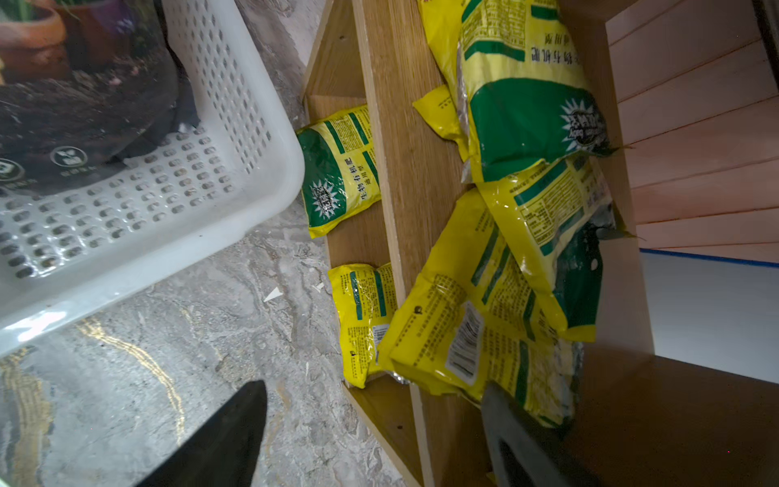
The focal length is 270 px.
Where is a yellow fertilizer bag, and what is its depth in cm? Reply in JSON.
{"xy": [363, 288], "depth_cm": 28.5}
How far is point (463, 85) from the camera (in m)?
0.136
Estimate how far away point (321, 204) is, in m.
0.276
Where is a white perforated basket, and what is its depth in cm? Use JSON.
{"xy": [93, 242], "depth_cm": 23.2}
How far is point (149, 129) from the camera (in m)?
0.222
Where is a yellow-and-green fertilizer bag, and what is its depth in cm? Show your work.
Position in the image: (342, 191)
Edges: (330, 116), (344, 218)
Size in the image = sqrt((344 - 330)**2 + (218 - 116)**2) = 103 px
Real size ~ 10.4 cm
Depth = focal length * real size / size in the image = 270 * 10.4 / 103 = 27.3 cm
